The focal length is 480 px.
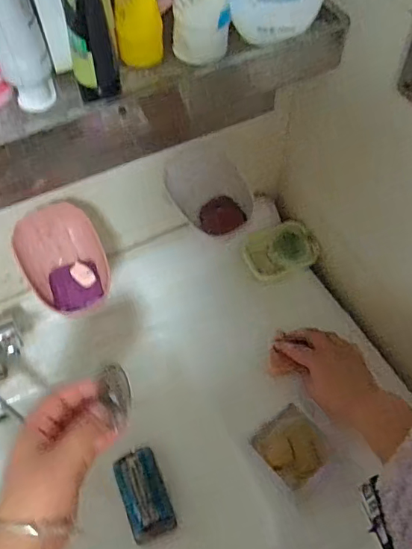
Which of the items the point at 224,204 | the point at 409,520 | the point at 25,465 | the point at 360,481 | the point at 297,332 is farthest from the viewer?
the point at 297,332

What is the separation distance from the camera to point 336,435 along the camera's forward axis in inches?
20.97

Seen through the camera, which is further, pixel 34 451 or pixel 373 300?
pixel 373 300

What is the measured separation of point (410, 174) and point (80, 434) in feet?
1.325

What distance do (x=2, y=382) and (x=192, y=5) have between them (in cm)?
50.6

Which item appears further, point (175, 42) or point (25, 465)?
point (175, 42)

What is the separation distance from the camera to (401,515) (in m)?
0.385

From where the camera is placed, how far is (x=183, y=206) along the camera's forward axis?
56.1 cm

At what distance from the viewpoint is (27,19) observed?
0.314 metres

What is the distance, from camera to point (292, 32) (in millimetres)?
399

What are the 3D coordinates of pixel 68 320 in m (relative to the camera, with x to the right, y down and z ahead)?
(-0.196, 0.066, 0.675)

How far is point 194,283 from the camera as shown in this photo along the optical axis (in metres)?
0.685

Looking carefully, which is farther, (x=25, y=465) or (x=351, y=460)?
(x=351, y=460)

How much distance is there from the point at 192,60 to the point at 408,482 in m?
0.385

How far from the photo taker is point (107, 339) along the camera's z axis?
2.254ft

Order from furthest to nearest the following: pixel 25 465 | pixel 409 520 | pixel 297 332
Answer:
pixel 297 332 > pixel 409 520 > pixel 25 465

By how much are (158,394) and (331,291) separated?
0.290 metres

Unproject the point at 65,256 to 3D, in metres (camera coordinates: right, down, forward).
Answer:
(-0.157, -0.019, 0.529)

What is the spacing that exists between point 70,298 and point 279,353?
0.273m

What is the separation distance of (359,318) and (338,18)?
38.0cm

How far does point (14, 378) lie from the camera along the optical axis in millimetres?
637

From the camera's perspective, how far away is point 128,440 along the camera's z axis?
2.225 feet

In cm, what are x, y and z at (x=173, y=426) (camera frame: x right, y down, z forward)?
(-4.6, 21.5, 67.1)
